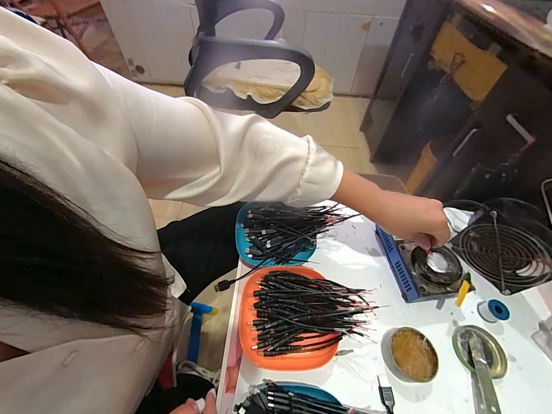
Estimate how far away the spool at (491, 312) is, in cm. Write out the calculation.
Edges: (477, 311), (509, 311)
Actual size ≈ 5.2 cm
Size in the image = 509 − 477 = 32 px
Focal length ≈ 240 px
Distance from the camera = focal length × actual size / size in the image = 240 × 5.2 / 32 = 39.0 cm
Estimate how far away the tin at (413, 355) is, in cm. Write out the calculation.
Edges: (382, 355), (437, 355)
Actual size ≈ 7.8 cm
Size in the image = 437 − 382 = 55 px
Distance from the camera = focal length × actual size / size in the image = 240 × 7.8 / 55 = 34.0 cm
